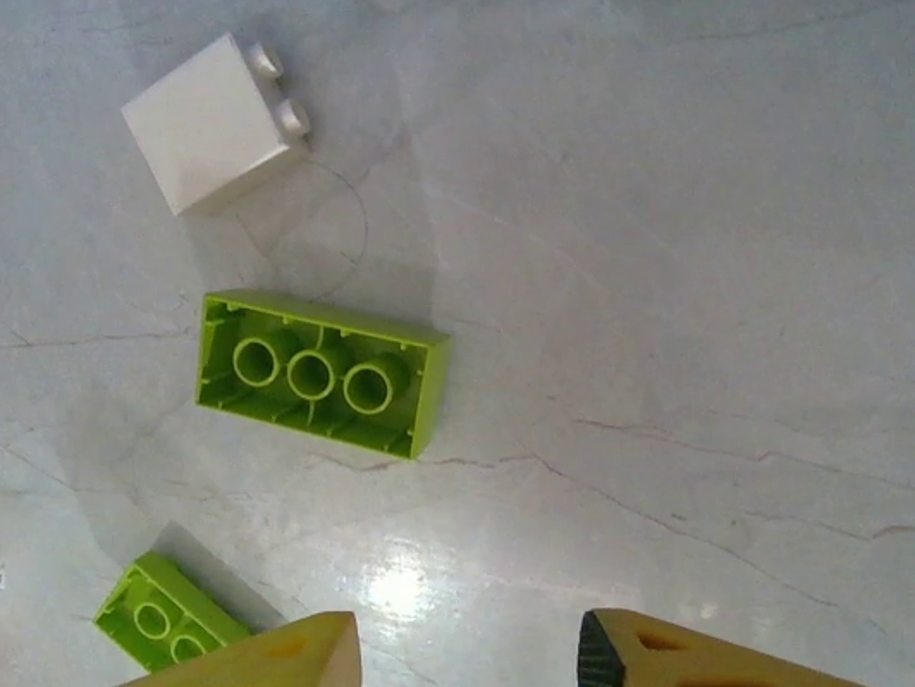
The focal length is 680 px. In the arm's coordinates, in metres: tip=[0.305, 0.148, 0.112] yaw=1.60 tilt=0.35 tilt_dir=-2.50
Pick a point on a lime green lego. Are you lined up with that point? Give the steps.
Lime green lego: pixel (164, 622)
Spot straight below the gripper: (541, 455)
Error right in the picture ≈ -0.126 m
Error up in the picture ≈ -0.063 m
Picture right, in the arm's axes = (cos(yaw), sin(yaw)) = (cos(1.60), sin(1.60)) = (-0.029, 1.000)
Picture up, in the arm's axes = (-sin(yaw), cos(yaw)) = (-1.000, -0.029)
Move = error right × picture right + error up × picture up = -0.126 × (-0.029, 1.000) + (-0.063) × (-1.000, -0.029) = (0.067, -0.124) m
New position = tip + move = (0.305, 0.148) + (0.067, -0.124) = (0.372, 0.024) m
Length of the move = √(0.067² + (-0.124)²) = 0.141 m
Lined up (within 0.02 m)? 0.141 ≥ 0.02, so no
